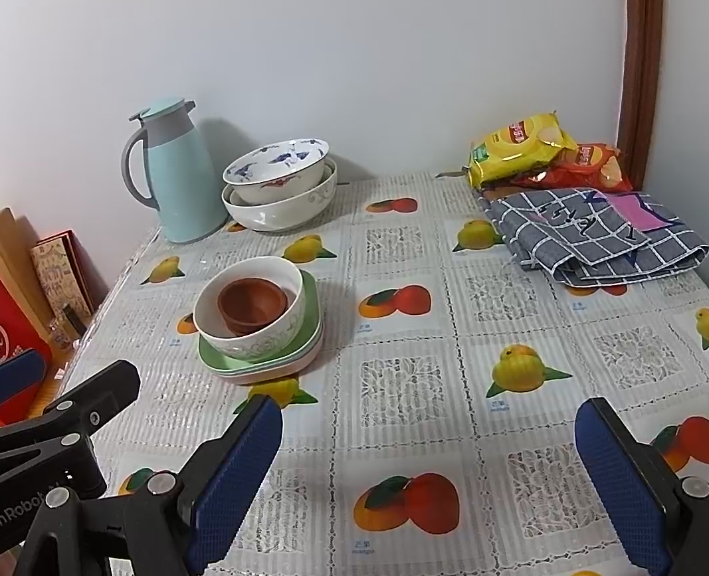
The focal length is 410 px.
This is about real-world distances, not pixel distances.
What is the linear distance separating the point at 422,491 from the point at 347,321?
0.711 feet

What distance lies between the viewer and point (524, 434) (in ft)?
1.021

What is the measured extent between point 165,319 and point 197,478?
496 millimetres

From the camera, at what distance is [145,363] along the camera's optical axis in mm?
463

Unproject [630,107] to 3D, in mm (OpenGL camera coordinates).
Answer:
(525, 364, -613)

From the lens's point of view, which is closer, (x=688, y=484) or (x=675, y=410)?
(x=688, y=484)

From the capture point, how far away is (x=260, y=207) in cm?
57.9

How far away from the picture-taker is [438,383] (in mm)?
376

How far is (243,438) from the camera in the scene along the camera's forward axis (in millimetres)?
100

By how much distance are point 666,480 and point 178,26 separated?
838mm

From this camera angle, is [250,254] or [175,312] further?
[250,254]

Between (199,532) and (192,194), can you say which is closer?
(199,532)

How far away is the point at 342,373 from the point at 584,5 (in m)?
0.745

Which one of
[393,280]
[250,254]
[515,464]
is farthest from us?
[250,254]

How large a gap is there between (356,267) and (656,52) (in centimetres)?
67.9

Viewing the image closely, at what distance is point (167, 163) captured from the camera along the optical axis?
599 mm

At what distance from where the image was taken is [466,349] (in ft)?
1.314

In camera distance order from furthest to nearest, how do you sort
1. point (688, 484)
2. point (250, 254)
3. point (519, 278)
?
1. point (250, 254)
2. point (519, 278)
3. point (688, 484)

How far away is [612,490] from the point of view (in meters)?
0.078

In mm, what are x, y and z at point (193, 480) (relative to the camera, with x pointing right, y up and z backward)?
(-39, -44, -83)

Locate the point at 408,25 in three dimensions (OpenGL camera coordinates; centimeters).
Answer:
(7.3, 44.9, -59.3)

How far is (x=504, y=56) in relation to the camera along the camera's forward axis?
0.612 metres

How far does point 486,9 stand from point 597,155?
1.056ft
